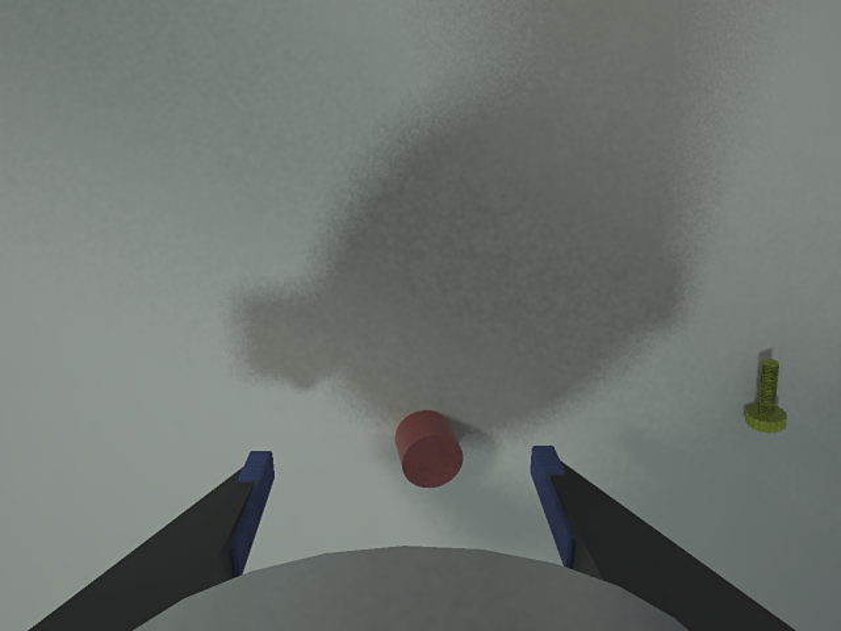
What tool-frame translation puts the tip on point (206, 334)? Spell it out.

Left by five centimetres, then up by two centimetres, then forward by three centimetres

Does the bolt lie on the left-hand or right-hand side of the gripper?

Right

Which way, and how far, should the hand shift sideways to be centered on point (37, 318)? Spell it out.

Left by nine centimetres

How far does the hand have to reach forward to get level with the bolt? Spell it out.

Five centimetres

In the gripper frame, what's the up/down move from the current aim to point (752, 195)? Spell it out.

Up by five centimetres

Estimate the straight-line distance from the gripper tips to the cap. Spell it out.

Three centimetres

